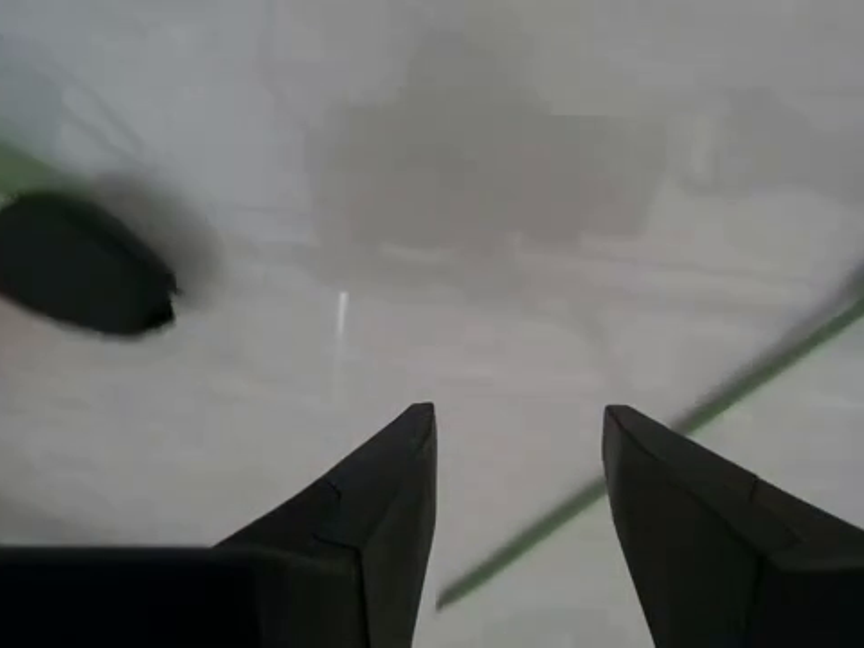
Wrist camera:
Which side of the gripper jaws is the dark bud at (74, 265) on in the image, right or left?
left

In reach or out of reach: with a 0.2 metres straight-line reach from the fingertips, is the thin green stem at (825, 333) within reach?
Yes

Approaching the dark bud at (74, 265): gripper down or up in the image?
up

